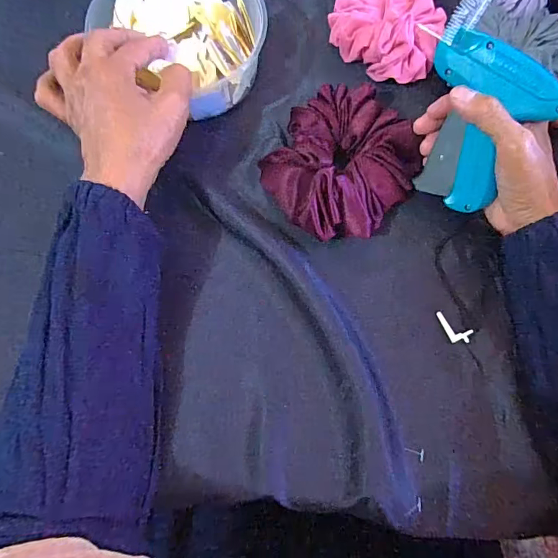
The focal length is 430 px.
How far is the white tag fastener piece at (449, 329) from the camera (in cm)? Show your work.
Endpoints: (436, 314), (473, 334)
True span ≈ 3.4 cm
Span in pixels = √((473 − 436)² + (334 − 314)²) = 42 px
Depth = focal length × true span ÷ span in pixels = 430 × 3.4 ÷ 42 = 34.8 cm
